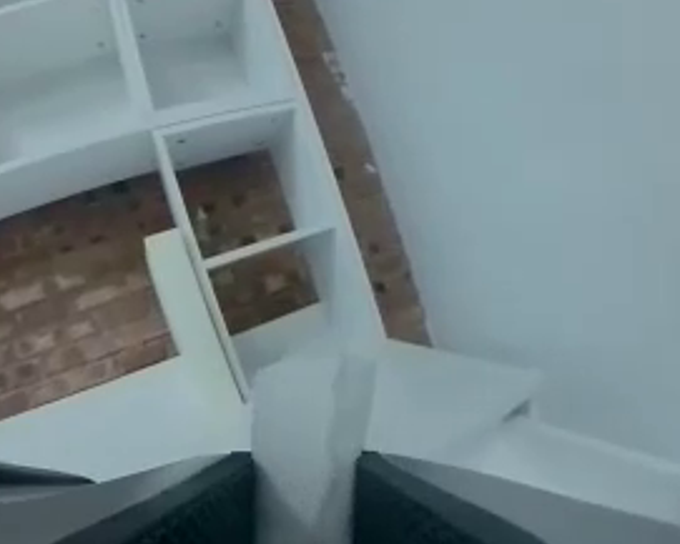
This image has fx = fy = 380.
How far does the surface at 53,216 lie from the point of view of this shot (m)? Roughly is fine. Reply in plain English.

The depth of the surface at 53,216 is 0.75 m.

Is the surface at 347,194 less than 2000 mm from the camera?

yes

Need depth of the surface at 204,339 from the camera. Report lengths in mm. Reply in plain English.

Seen from the camera, the surface at 204,339 lies at a depth of 596 mm.

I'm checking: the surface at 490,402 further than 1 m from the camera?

no

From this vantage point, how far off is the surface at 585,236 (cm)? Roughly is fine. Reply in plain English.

The surface at 585,236 lies at roughly 59 cm from the camera.

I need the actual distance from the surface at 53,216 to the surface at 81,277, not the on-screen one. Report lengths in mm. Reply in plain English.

The vector from the surface at 53,216 to the surface at 81,277 has a length of 158 mm.

